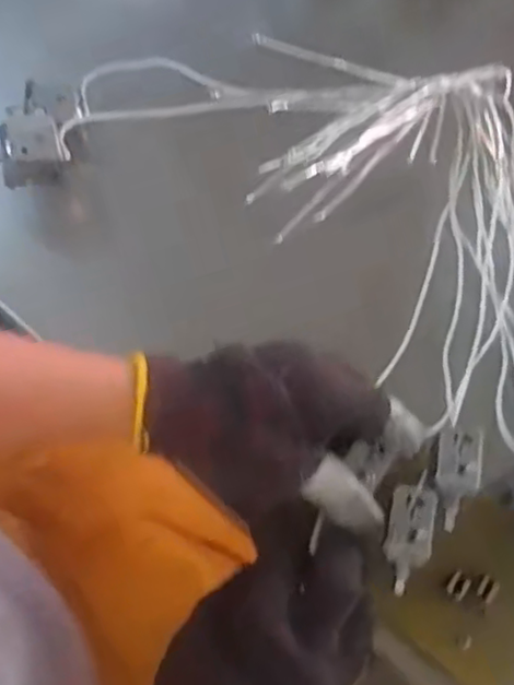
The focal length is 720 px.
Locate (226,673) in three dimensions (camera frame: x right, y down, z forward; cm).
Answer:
(-1.5, 16.1, 34.3)

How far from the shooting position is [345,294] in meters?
0.594

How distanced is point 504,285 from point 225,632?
0.294 metres

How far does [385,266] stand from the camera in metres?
0.592

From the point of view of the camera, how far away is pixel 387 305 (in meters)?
0.588

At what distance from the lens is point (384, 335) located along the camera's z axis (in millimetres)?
586

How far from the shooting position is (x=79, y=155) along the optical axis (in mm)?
541

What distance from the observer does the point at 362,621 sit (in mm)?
360

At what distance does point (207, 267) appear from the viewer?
1.909 feet

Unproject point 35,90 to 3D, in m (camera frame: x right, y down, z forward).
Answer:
(-0.155, -0.176, 0.515)

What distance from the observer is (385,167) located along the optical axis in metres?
0.589

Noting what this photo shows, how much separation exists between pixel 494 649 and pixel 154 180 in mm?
392

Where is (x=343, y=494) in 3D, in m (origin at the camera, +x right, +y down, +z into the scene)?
(0.044, 0.077, 0.361)

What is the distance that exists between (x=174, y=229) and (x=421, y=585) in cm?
31.6

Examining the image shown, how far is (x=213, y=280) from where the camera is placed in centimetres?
58.6

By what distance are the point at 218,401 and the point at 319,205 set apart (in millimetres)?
162

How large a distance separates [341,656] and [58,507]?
0.314m

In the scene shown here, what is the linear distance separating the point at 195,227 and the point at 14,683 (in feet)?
1.117
